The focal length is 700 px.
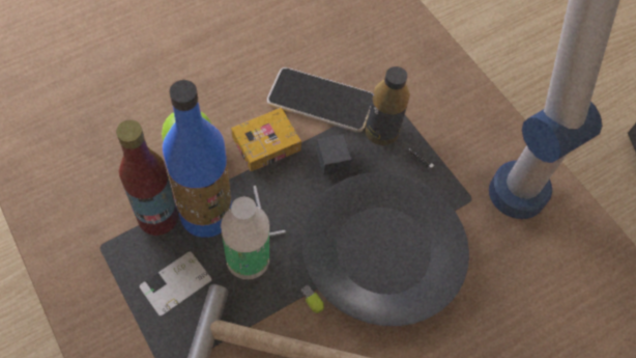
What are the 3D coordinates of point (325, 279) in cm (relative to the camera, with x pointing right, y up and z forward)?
(1.0, -13.7, 95.0)

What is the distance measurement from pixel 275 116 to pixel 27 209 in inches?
15.41

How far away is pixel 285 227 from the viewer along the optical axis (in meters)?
1.000

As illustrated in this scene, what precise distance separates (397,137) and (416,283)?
9.24 inches

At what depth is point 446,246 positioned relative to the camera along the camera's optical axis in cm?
98.9

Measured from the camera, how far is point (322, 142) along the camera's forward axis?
1.034 m

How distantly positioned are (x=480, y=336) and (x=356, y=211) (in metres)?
0.238

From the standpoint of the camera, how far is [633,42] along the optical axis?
2.029 metres

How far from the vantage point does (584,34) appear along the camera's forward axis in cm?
75.6

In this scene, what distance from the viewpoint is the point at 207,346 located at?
34.95 inches

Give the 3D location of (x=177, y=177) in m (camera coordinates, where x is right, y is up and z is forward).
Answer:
(-0.172, 0.001, 0.842)

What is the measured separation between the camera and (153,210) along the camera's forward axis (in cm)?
91.3

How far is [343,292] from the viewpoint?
3.105 feet

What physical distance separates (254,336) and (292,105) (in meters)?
0.378
